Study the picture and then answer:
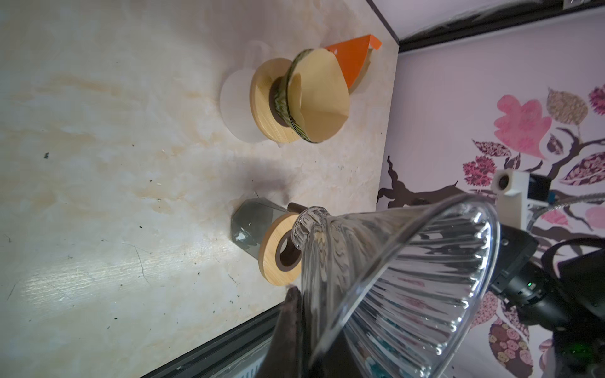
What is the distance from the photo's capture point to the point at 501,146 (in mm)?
597

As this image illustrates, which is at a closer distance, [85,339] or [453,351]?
[453,351]

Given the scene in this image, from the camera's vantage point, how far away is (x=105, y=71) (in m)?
0.221

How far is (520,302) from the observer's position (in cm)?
26.3

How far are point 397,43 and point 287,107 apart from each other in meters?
0.696

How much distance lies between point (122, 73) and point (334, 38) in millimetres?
407

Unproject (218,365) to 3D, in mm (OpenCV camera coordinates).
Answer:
(-154, 306, 372)

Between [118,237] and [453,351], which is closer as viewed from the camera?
[453,351]

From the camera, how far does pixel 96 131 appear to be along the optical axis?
0.223 m

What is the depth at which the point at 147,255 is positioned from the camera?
0.895ft

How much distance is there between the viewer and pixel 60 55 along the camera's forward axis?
0.198m

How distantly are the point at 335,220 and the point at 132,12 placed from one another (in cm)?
30.3

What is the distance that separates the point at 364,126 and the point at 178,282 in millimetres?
565

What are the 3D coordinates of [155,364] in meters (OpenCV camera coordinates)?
(-0.213, 0.244, 0.299)

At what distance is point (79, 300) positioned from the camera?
232 millimetres

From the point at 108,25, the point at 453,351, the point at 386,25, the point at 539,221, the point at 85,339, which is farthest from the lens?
the point at 386,25

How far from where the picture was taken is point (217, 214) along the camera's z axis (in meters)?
0.334

